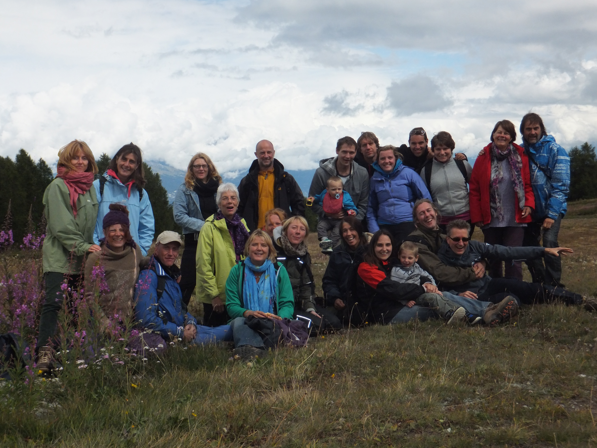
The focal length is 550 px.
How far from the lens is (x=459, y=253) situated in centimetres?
794

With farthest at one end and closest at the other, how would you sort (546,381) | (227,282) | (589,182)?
(589,182)
(227,282)
(546,381)

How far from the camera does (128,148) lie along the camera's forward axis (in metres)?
6.90

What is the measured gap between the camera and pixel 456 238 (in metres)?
7.86

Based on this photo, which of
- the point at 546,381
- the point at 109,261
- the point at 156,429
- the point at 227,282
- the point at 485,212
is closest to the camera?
the point at 156,429

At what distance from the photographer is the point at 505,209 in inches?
329

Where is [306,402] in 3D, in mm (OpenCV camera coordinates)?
(67, 1490, 4622)

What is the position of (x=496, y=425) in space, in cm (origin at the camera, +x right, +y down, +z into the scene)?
(153, 156, 429)

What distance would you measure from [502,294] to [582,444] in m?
4.07

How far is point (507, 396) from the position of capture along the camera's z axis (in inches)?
189

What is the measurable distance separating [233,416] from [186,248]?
4.51 metres

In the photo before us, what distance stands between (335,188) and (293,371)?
12.2ft

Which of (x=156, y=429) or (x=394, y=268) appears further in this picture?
(x=394, y=268)

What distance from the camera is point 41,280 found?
19.2 feet

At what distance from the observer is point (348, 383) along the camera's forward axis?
5219 millimetres

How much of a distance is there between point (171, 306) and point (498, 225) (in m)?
4.99

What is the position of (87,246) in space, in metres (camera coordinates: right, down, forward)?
(-2.27, 0.24, 5.96)

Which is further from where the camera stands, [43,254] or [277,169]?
[277,169]

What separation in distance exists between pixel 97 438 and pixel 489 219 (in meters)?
6.50

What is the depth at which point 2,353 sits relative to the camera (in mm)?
4716

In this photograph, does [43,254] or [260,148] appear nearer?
[43,254]

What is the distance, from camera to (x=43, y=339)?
5.80 metres

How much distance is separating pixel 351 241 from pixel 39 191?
43.8 meters
